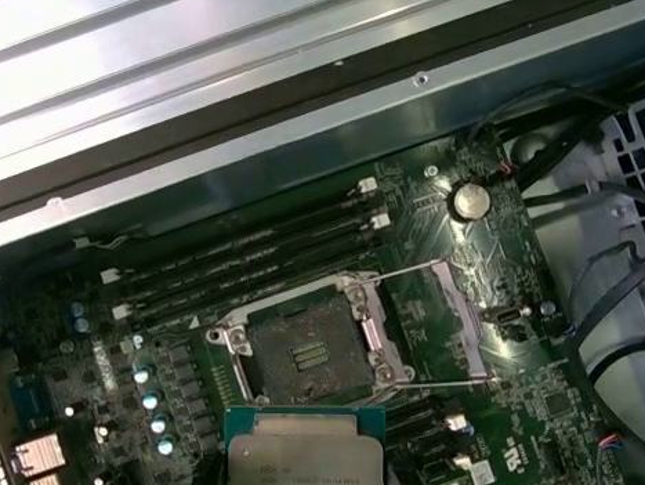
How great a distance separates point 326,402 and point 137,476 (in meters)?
0.114

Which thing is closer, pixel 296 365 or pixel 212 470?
pixel 212 470

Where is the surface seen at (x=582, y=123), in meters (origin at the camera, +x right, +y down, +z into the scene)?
(0.152, -0.069, 0.336)

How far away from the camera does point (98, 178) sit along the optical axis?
0.515 ft

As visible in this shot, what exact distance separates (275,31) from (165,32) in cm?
6.9

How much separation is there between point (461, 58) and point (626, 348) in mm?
237

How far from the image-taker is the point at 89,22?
332 mm

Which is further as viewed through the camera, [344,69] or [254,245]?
[254,245]

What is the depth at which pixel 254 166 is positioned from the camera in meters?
0.226

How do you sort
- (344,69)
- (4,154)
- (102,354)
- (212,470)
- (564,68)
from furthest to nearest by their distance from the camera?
(4,154), (102,354), (564,68), (344,69), (212,470)

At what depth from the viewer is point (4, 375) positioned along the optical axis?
11.01 inches

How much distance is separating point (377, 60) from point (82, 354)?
0.234 metres

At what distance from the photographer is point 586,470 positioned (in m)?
0.314

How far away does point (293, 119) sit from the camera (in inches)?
6.39

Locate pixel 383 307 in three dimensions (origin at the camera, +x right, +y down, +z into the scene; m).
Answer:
(0.034, 0.037, 0.312)

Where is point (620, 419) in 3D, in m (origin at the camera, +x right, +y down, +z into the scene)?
(0.175, 0.104, 0.332)

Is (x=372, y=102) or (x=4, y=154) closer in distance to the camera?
(x=372, y=102)

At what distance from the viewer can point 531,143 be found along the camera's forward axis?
13.52 inches

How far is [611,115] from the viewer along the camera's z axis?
0.327 metres

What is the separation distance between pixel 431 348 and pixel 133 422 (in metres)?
0.173

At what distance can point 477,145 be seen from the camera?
0.323 m

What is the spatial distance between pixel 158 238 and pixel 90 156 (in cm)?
15.1

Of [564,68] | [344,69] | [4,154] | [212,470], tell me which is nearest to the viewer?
[212,470]
